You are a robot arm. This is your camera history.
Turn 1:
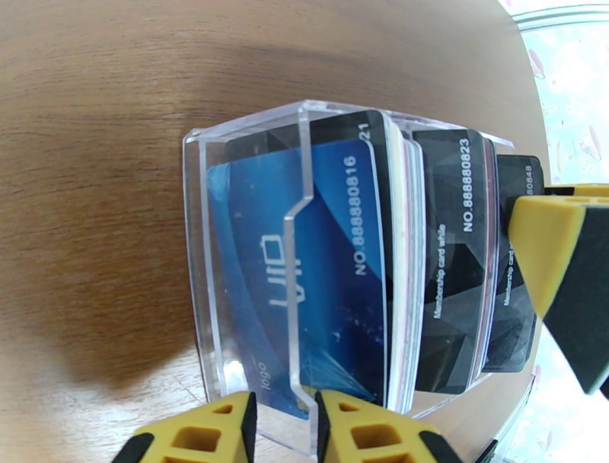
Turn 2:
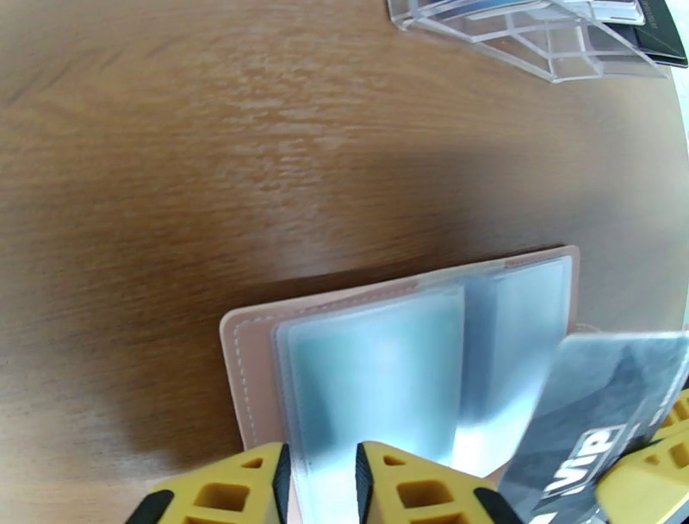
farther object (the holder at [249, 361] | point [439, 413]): point [439, 413]
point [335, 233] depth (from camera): 10 cm
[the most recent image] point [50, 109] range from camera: 7 cm
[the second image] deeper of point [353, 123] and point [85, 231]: point [353, 123]
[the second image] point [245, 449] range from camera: 10 cm
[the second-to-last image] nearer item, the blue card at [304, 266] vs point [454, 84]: the blue card at [304, 266]
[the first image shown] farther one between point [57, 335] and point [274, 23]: point [274, 23]
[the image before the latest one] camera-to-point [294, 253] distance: 8 cm
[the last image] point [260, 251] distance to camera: 9 cm
